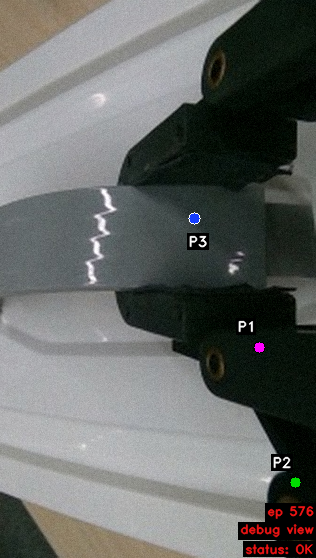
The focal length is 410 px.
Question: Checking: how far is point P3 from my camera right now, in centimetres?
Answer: 9.8

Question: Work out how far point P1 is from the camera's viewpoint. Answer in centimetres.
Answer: 6.0

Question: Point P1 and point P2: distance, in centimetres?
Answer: 1.9

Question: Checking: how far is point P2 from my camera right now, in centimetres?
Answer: 5.8

